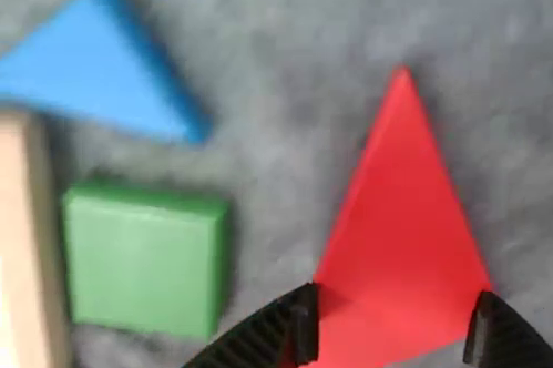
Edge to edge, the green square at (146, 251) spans 0.036m.
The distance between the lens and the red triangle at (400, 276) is 0.117m.
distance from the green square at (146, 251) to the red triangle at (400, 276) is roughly 0.058m
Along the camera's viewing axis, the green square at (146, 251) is 0.114m out.
